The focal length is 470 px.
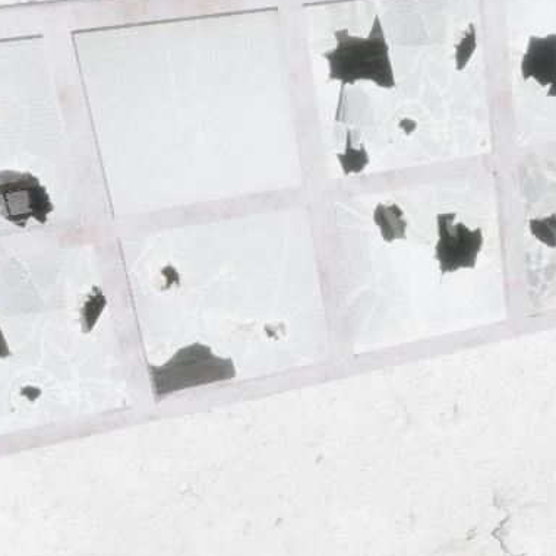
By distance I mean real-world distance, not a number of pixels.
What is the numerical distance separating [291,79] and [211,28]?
284 inches

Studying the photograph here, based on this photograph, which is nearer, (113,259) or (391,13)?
(113,259)

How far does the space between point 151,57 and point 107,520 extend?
31.8ft

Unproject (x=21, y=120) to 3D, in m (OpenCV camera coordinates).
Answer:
(-8.21, -5.08, 14.93)

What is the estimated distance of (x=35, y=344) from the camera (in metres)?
9.37

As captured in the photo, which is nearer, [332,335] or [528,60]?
[332,335]

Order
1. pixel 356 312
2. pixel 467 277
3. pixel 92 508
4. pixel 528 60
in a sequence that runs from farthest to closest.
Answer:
pixel 528 60
pixel 467 277
pixel 356 312
pixel 92 508

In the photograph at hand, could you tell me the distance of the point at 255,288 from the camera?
31.8 feet

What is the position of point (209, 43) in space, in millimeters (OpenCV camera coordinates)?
(-1444, -5043, 9749)

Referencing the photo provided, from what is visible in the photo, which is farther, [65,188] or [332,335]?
[65,188]

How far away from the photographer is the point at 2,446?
9.69 feet

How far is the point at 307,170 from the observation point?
9.40 ft

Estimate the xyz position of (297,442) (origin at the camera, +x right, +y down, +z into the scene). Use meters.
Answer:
(0.14, 1.08, 3.19)

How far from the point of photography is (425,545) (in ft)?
11.5

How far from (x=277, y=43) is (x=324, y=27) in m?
1.24

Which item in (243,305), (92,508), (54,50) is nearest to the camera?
(54,50)

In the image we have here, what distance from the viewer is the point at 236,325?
13.2 metres

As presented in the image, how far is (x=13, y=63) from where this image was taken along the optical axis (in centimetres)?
910

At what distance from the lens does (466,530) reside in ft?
11.6

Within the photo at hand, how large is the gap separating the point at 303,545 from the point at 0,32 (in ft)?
12.1

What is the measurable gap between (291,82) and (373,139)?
19.5 m

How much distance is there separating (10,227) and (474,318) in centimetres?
1181

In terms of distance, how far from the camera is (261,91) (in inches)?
652
